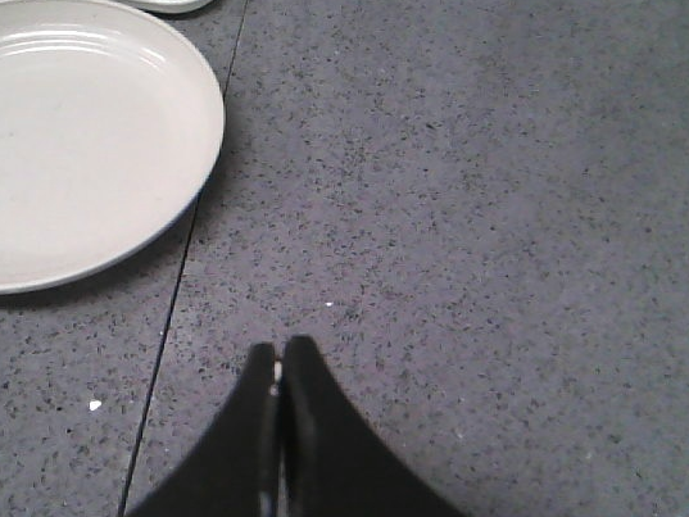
Input: How far in the gripper's pointing direction does the plate at x=46, y=127 lie beyond the fingertips? Answer in mm. Return JSON.
Output: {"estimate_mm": 248}
Input: how far left or right do the fingers have to go to be in line with the plate at x=46, y=127
Answer in mm. Return JSON. Count left as positive.
Output: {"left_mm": 133}
